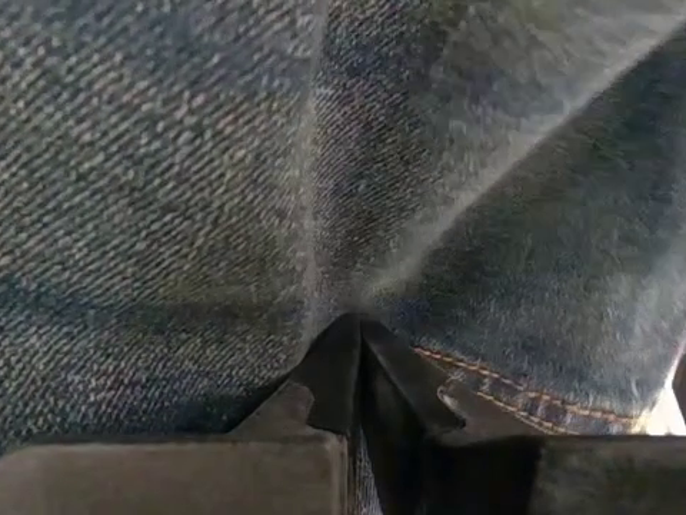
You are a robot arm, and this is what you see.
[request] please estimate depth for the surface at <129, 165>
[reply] 6.0cm
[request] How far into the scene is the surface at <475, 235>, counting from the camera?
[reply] 11.9cm
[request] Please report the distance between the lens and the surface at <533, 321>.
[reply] 12.1cm
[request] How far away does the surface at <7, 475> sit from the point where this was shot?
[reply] 3.4cm
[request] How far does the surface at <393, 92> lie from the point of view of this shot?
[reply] 8.7cm
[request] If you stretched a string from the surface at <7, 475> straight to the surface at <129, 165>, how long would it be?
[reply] 4.0cm
